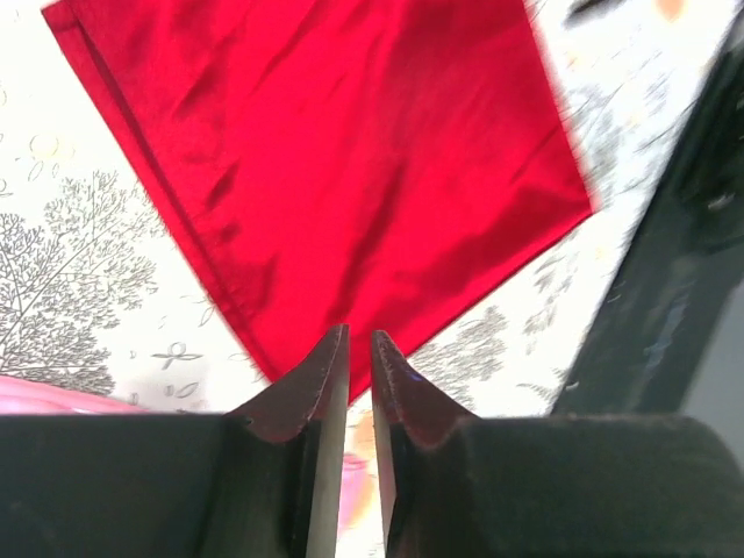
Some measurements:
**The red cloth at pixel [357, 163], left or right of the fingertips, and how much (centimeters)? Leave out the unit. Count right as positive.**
-0.2

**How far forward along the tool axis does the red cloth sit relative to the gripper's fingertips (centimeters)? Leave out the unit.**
12.1

